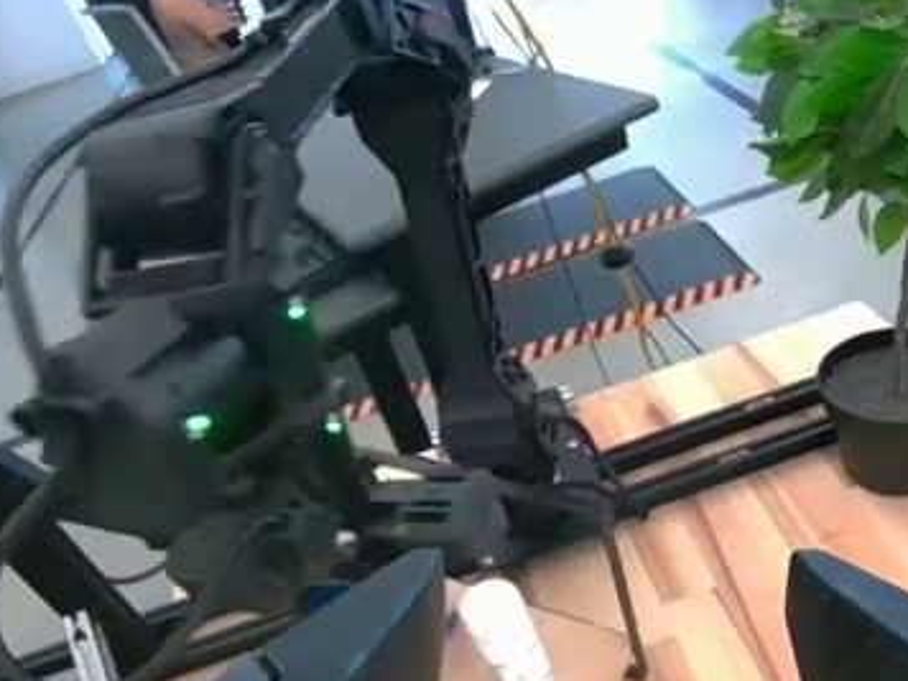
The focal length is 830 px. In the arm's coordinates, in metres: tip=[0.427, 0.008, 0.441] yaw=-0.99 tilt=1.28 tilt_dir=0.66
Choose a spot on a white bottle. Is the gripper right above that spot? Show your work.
White bottle: pixel (493, 613)
Going straight down, the gripper lands: below the image
Error right in the image: about -0.124 m
Error up in the image: about 0.269 m
Image right, in the arm's axes = (cos(yaw), sin(yaw)) = (cos(-0.99), sin(-0.99)) = (0.549, -0.836)
Image up, in the arm's axes = (-sin(yaw), cos(yaw)) = (0.836, 0.549)
Move = error right * image right + error up * image up = -0.124 * (0.549, -0.836) + 0.269 * (0.836, 0.549) = (0.157, 0.251) m
Goal = tip + move = (0.427, 0.008) + (0.157, 0.251) = (0.584, 0.259) m
Length of the move = sqrt(0.157^2 + 0.251^2) = 0.296 m
Lined up (within 0.02 m)? 0.296 >= 0.02, so no
